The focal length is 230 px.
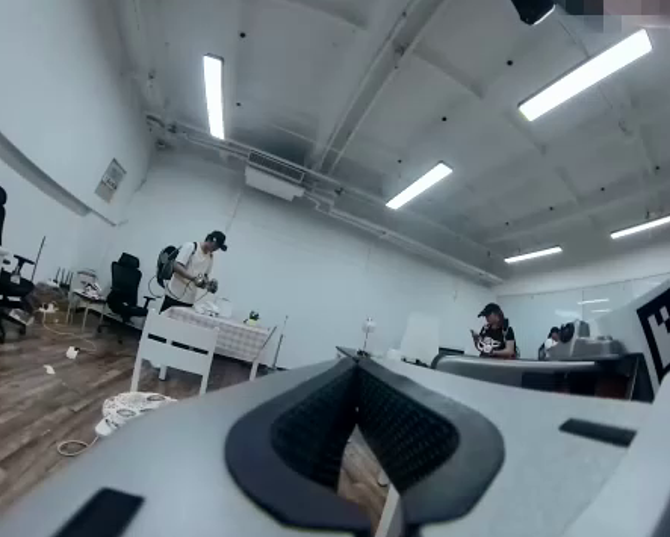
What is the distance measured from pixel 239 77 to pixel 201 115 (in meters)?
1.071

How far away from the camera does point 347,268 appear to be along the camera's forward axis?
4.365 meters

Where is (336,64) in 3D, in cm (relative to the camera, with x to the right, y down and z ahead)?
(-3.0, -224.0, 195.6)

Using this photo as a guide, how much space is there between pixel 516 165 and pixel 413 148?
5.689 ft

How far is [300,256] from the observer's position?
411.6 cm

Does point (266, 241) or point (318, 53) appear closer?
point (318, 53)

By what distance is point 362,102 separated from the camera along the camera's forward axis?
8.045ft

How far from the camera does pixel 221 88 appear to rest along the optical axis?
1830 mm

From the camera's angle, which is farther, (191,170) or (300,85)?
(191,170)

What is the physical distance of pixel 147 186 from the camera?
3340 millimetres

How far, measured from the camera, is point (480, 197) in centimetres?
382.6

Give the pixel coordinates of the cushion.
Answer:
(127,407)

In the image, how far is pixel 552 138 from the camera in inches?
79.59

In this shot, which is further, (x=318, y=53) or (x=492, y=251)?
(x=492, y=251)

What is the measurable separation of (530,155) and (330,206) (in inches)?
132.31

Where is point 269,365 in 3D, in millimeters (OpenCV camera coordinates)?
(-1097, 1626, 3672)

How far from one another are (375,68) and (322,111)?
94.4cm

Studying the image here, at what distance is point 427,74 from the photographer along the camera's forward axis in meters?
1.931
